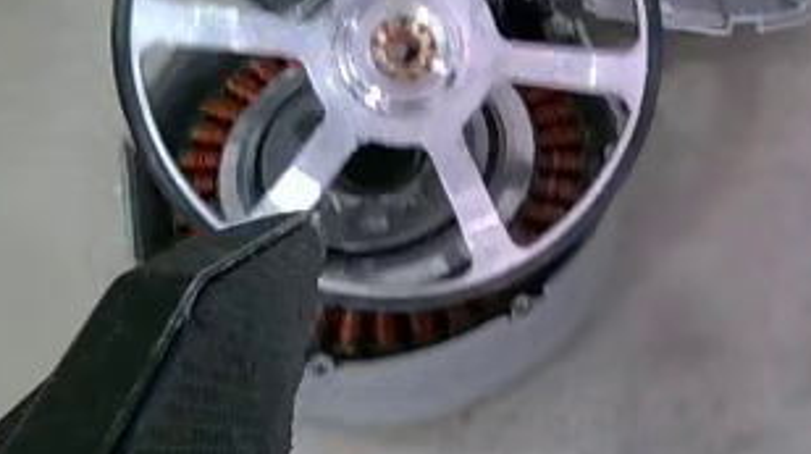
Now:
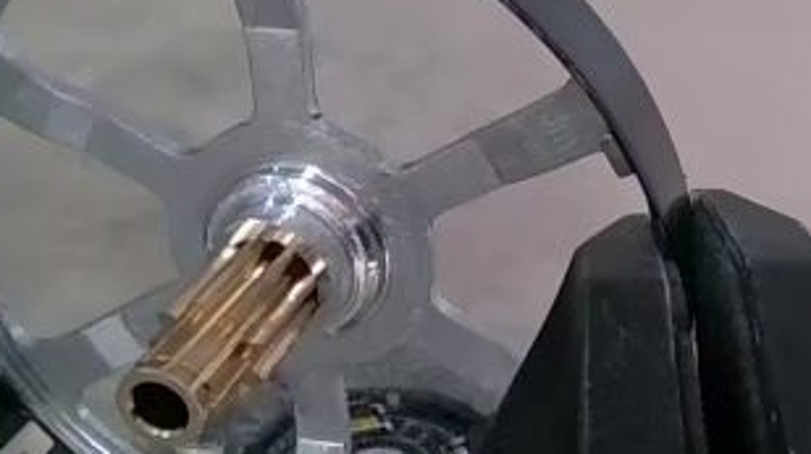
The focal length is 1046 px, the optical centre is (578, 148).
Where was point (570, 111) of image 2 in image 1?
moved
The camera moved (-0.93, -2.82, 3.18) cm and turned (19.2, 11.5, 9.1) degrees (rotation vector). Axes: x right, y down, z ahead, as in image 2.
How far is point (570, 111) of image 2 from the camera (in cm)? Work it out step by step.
Same point in image 1: it moved, so can't triangulate
Depth by eye ≈ 9.4 cm
